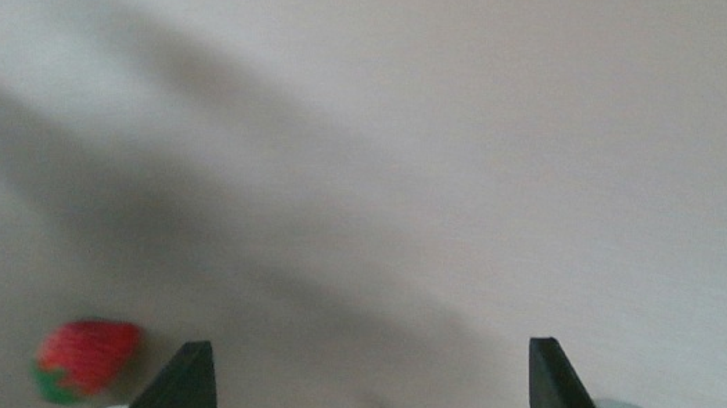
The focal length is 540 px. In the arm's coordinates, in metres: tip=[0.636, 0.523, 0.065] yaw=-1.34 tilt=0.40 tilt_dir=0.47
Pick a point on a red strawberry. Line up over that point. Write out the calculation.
Red strawberry: at (79, 358)
Where the gripper would land: (395, 335)
Error right in the image ≈ -0.130 m
Error up in the image ≈ -0.007 m
Image right, in the arm's axes = (cos(yaw), sin(yaw)) = (cos(-1.34), sin(-1.34)) = (0.229, -0.973)
Image up, in the arm's axes = (-sin(yaw), cos(yaw)) = (0.973, 0.229)
Move = error right × image right + error up × image up = -0.130 × (0.229, -0.973) + (-0.007) × (0.973, 0.229) = (-0.037, 0.125) m
Goal = tip + move = (0.636, 0.523) + (-0.037, 0.125) = (0.599, 0.648) m
Length of the move = √((-0.037)² + 0.125²) = 0.130 m
Lined up before moving (within 0.02 m)? 0.130 ≥ 0.02, so no
